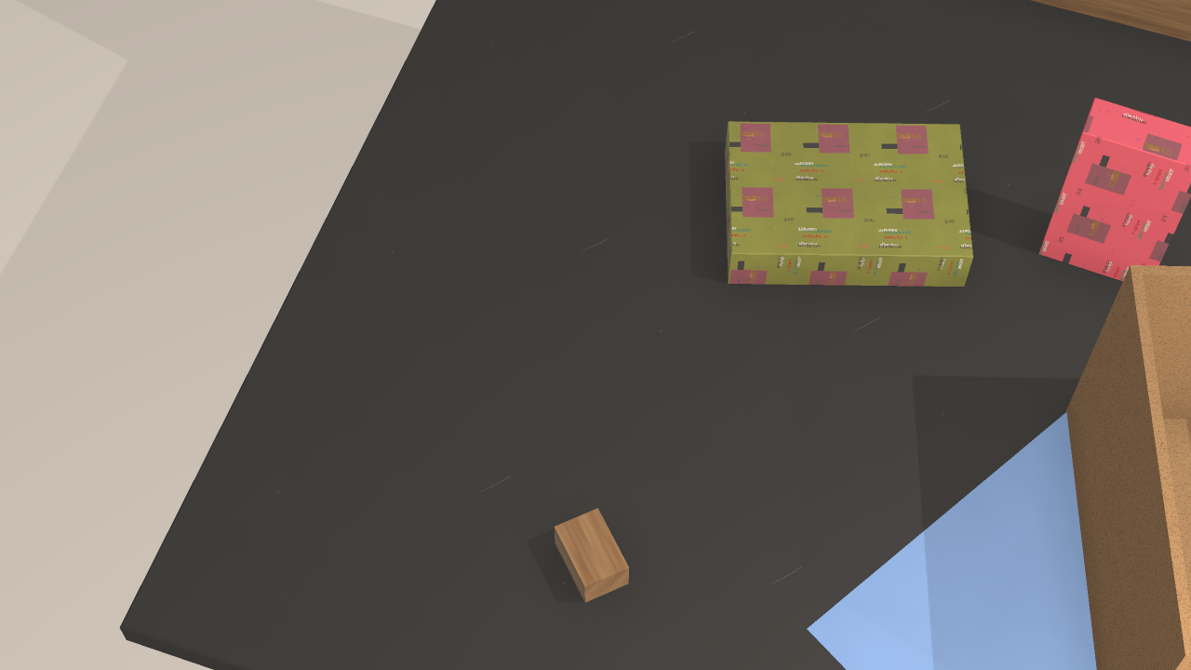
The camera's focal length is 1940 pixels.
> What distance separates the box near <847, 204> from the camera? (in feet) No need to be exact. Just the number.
5
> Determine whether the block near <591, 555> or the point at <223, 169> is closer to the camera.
block near <591, 555>
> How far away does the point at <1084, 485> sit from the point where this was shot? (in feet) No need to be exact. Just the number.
5
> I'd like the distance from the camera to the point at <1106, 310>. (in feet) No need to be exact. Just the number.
5
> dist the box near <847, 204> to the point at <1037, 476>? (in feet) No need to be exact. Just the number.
1
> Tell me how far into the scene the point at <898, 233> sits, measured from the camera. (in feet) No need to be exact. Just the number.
5
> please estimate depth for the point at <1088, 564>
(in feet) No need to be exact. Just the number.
5
